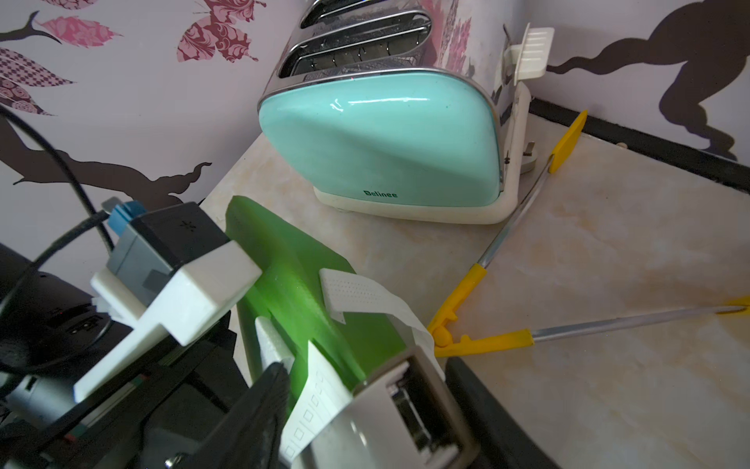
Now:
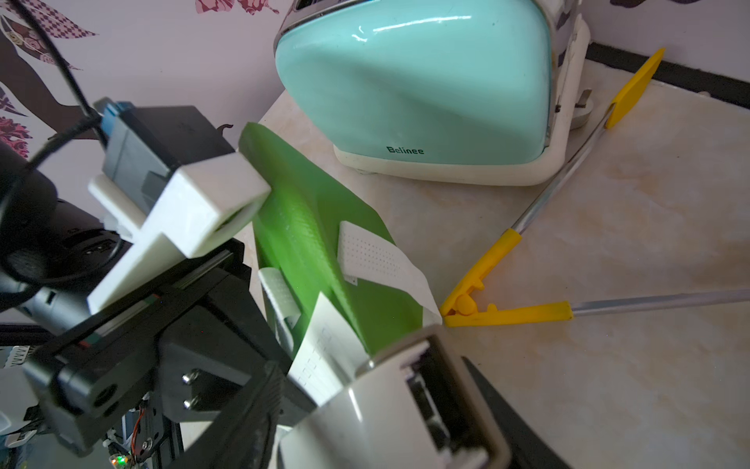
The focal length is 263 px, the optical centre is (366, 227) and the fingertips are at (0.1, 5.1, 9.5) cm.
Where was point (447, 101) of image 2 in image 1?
[415, 158]
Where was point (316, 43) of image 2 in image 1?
[298, 108]
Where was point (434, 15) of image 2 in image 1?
[400, 96]
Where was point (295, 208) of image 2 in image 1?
[281, 261]
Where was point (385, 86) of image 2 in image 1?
[360, 145]
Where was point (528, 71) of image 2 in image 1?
[478, 140]
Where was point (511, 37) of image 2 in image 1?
[462, 116]
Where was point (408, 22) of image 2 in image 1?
[377, 99]
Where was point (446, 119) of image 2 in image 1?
[415, 171]
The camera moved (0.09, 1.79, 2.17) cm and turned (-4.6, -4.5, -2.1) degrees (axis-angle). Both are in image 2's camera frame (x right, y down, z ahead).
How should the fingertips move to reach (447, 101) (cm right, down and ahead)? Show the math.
In image 1: (415, 158)
Lens distortion: small, but non-square pixels can throw off triangulation
Depth by eye ~ 20.8 cm
Right of the camera ~ 6.5 cm
Down from the camera ~ -9.3 cm
Offset = (right, down, depth) - fingertips = (6.5, -9.3, 20.8) - (0.1, 5.1, 9.5) = (6.4, -14.4, 11.3) cm
If I closed now, would that point be between the fingertips? no
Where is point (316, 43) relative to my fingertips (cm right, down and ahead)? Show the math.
In image 1: (298, 108)
Lens distortion: small, but non-square pixels can throw off triangulation
Depth by eye ~ 21.3 cm
Right of the camera ~ -4.0 cm
Down from the camera ~ -13.9 cm
Offset = (right, down, depth) - fingertips = (-4.0, -13.9, 21.3) - (0.1, 5.1, 9.5) = (-4.1, -19.0, 11.8) cm
If I closed now, would that point be between the fingertips? no
